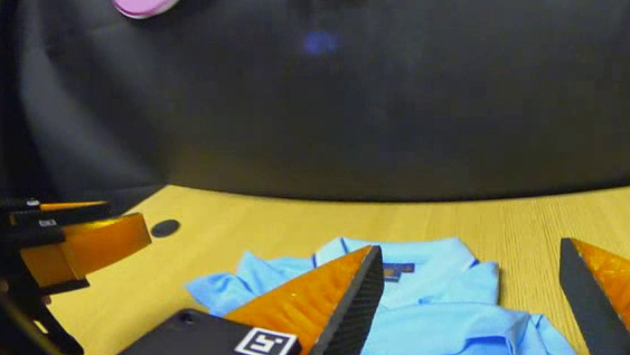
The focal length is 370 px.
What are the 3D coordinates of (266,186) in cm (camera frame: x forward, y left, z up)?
(53.9, 7.4, -1.7)

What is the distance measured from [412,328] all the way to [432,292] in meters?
0.05

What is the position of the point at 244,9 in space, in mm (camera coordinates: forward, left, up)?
(388, 102, 213)

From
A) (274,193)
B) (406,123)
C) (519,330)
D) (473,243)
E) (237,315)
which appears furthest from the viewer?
(274,193)

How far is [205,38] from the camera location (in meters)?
0.43

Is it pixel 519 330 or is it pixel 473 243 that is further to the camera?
pixel 473 243

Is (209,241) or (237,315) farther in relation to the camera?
(209,241)

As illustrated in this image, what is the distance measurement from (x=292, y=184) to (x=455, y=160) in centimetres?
23.3

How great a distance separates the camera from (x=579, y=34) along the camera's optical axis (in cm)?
26.3

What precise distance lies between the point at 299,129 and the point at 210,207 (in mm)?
224

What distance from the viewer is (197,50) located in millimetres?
440

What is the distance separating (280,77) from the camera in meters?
0.42

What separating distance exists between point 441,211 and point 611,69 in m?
0.28

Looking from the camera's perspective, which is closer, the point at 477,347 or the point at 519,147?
the point at 477,347

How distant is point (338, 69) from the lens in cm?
38.9

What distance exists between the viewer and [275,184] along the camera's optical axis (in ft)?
1.74

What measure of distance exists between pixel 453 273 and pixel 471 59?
9.79 inches

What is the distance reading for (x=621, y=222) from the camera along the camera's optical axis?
285 mm

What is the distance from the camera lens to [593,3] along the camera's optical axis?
0.24 meters

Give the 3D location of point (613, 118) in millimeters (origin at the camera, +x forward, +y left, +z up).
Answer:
(297, -335, 64)

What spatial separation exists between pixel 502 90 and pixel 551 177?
0.15 metres

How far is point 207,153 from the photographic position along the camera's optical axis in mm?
538

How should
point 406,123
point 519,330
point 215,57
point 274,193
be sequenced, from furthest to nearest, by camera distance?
point 274,193
point 215,57
point 406,123
point 519,330
